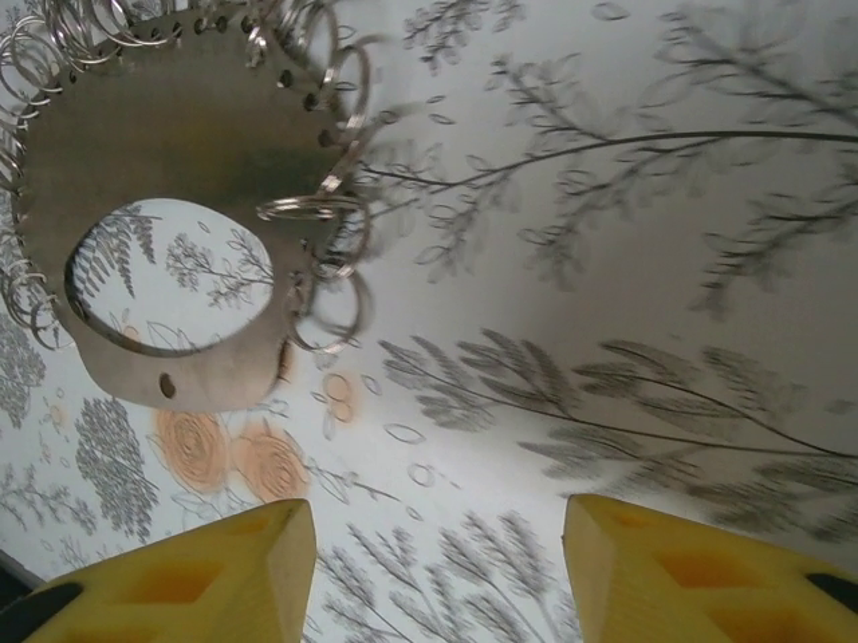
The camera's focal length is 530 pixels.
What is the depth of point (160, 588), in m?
0.069
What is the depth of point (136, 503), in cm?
21.0
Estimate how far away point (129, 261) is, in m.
0.182
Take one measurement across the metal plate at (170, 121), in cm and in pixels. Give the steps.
Physical span ~ 12.5 cm
Edge pixels: (141, 404), (207, 30)
Span in the image = sqrt((207 - 141)**2 + (404 - 30)**2) = 380 px
